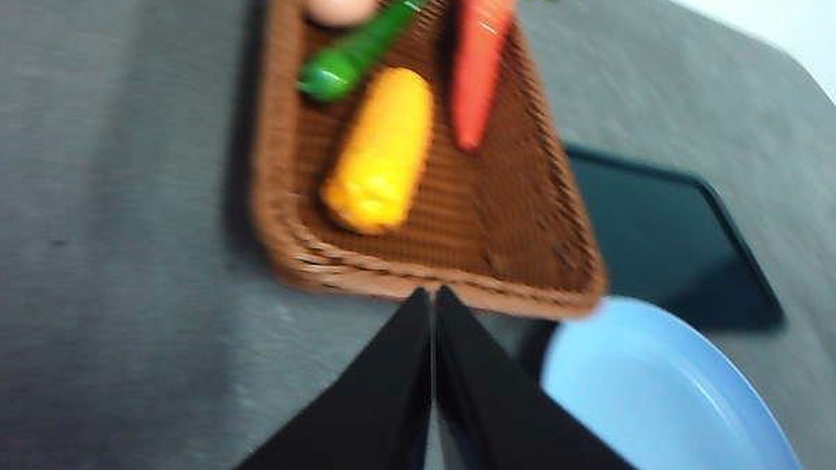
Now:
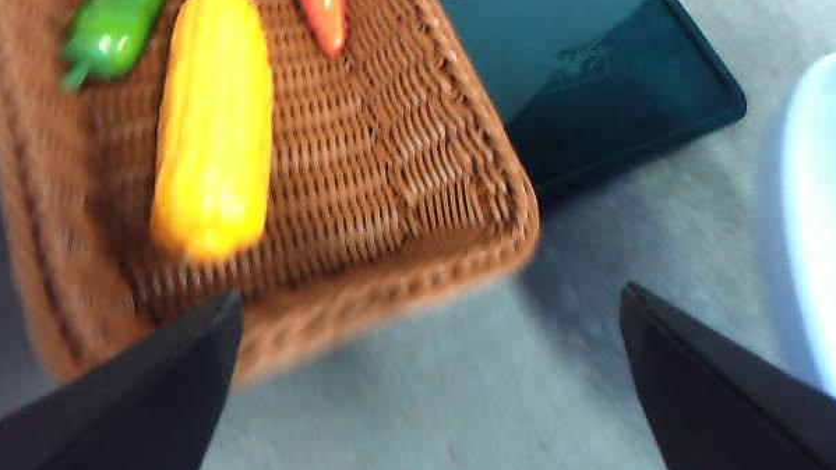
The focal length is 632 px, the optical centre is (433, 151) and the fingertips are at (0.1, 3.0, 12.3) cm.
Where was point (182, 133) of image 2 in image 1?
[366, 135]
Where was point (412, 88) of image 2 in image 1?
[521, 185]
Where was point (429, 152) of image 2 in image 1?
[522, 230]
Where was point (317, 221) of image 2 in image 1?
[423, 249]
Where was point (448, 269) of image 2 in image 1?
[529, 293]
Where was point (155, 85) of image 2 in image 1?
[339, 121]
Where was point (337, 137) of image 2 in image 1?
[450, 203]
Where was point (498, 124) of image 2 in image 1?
[587, 221]
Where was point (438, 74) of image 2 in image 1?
[547, 179]
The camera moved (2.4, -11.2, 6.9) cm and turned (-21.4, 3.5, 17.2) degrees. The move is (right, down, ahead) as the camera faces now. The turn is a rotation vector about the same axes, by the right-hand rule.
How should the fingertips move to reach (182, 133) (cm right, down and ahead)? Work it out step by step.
Same point in image 1: (366, 135)
Lens distortion: small
With the camera's turn undone = (366, 135) rotated by (21.4, -3.5, -17.2) degrees = (281, -83)
Parallax in y = -83 - 133 = -216 px
Pixels from centre = -83 - 151 = -234 px
Depth = (focal length · move down - pixels from centre · move ahead) / parallax = (632 · (-11.2) - (-234) · 6.9) / (-216) = (-7078.4 - (-1614.6)) / (-216) = -5463.8 / (-216) = 25.3 cm
Right of the camera = (x - centre x) · depth / focal length = (182 - 433) · 25.3 / 632 = -10.0 cm
Down from the camera = (y - centre y) · depth / focal length = (133 - 151) · 25.3 / 632 = -0.7 cm
Offset = (right, down, depth) - fingertips = (-10.0, -0.7, 25.3) - (0.1, 3.0, 12.3) = (-10.1, -3.7, 13.0) cm
Between the fingers? no
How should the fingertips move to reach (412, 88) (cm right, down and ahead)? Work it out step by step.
Same point in image 1: (521, 185)
Lens distortion: small
With the camera's turn undone = (521, 185) rotated by (21.4, -3.5, -17.2) degrees = (456, -78)
Parallax in y = -78 - 88 = -166 px
Pixels from centre = -78 - 151 = -229 px
Depth = (focal length · move down - pixels from centre · move ahead) / parallax = (632 · (-11.2) - (-229) · 6.9) / (-166) = (-7078.4 - (-1580.1)) / (-166) = -5498.3 / (-166) = 33.1 cm
Right of the camera = (x - centre x) · depth / focal length = (412 - 433) · 33.1 / 632 = -1.1 cm
Down from the camera = (y - centre y) · depth / focal length = (88 - 151) · 33.1 / 632 = -3.3 cm
Offset = (right, down, depth) - fingertips = (-1.1, -3.3, 33.1) - (0.1, 3.0, 12.3) = (-1.2, -6.3, 20.8) cm
Between the fingers? no
